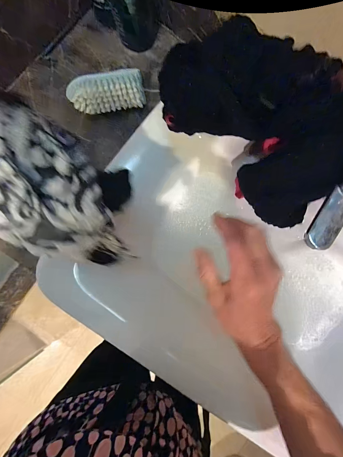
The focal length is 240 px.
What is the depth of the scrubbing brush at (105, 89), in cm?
37.5
